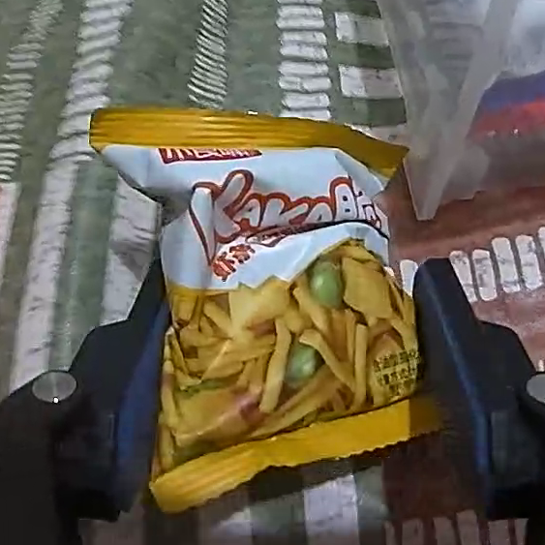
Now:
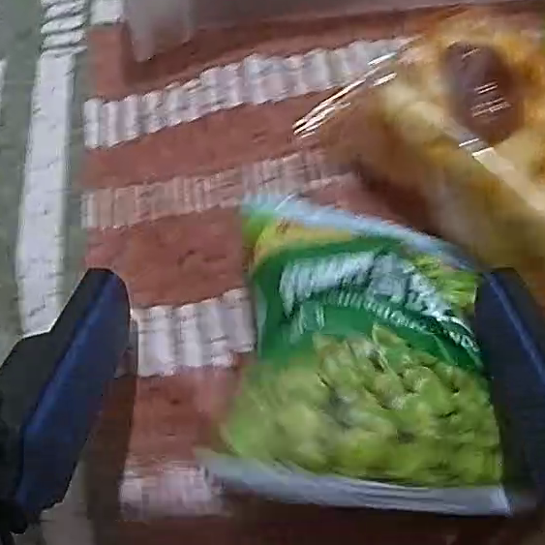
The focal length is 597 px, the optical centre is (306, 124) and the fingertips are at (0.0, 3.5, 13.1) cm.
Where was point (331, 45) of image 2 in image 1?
out of view
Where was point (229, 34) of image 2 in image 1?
[516, 196]
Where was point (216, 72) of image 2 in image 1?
[509, 242]
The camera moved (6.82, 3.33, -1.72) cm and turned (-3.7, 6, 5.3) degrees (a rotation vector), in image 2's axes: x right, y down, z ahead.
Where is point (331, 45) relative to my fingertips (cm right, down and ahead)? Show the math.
Match in image 1: out of view, so can't triangulate
Estimated depth ~ 18.2 cm
Right of the camera = (x - centre x) * depth / focal length = (331 - 306) * 18.2 / 597 = 0.8 cm
Down from the camera = (y - centre y) * depth / focal length = (45 - 124) * 18.2 / 597 = -2.4 cm
From the fingertips = (right, down, depth) - fingertips = (0.8, -2.4, 18.2) - (0.0, 3.5, 13.1) = (0.8, -5.9, 5.1) cm
Between the fingers? no
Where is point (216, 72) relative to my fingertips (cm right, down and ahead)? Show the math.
Match in image 1: (509, 242)
Lens distortion: significant, but it mostly cancels in the depth
Corrected for the turn = (509, 242) rotated by (3.7, -6, -5.3) degrees = (448, 184)
Shift in x = 448 - 216 = 232 px
Pixels from centre = 448 - 306 = 142 px
Depth = (focal length * move right - pixels from centre * move ahead) / shift = (597 * 6.82 - 142 * (-1.72)) / 232 = (4071.54 - (-244.24)) / 232 = 4315.78 / 232 = 18.6 cm
Right of the camera = (x - centre x) * depth / focal length = (216 - 306) * 18.6 / 597 = -2.8 cm
Down from the camera = (y - centre y) * depth / focal length = (72 - 124) * 18.6 / 597 = -1.6 cm
From the fingertips = (right, down, depth) - fingertips = (-2.8, -1.6, 18.6) - (0.0, 3.5, 13.1) = (-2.8, -5.1, 5.5) cm
Between the fingers? no
